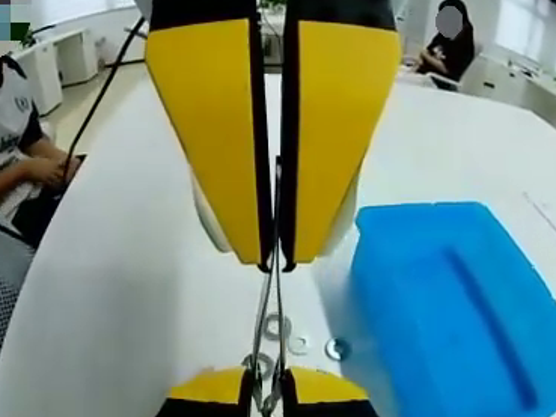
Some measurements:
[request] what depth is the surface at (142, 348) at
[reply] 168 millimetres.
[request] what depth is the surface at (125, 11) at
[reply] 3220 millimetres.
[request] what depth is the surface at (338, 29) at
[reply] 55 millimetres.
